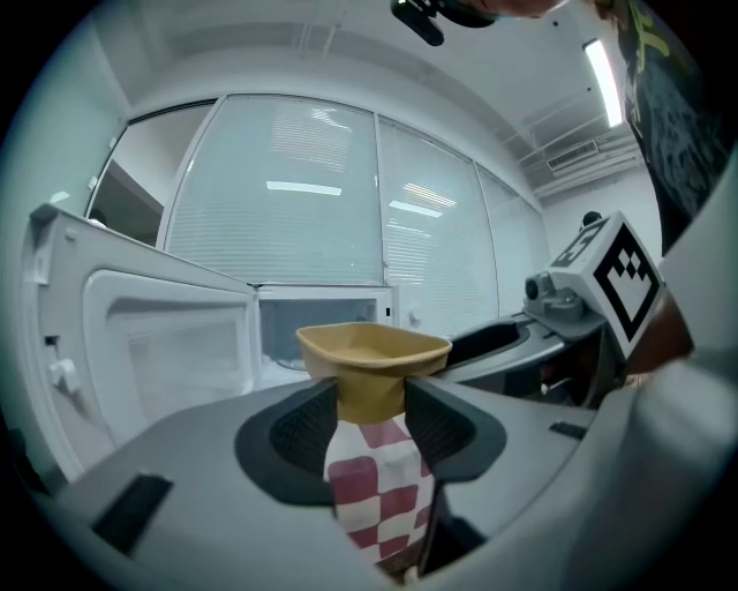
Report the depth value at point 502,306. 136.0 cm
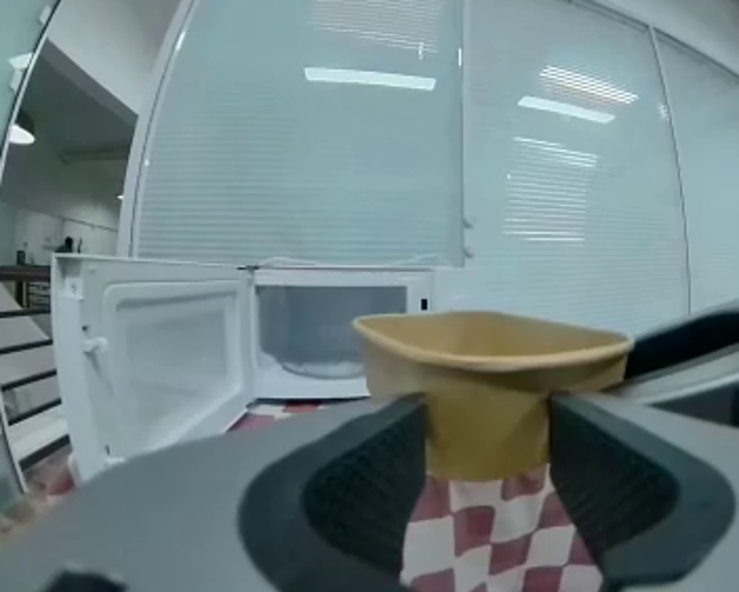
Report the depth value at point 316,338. 84.3 cm
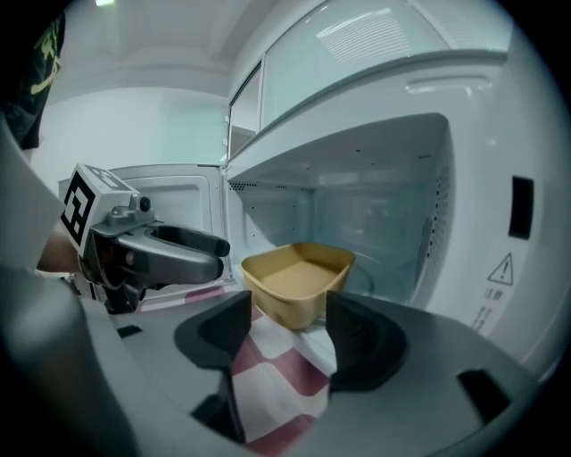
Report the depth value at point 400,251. 22.9 cm
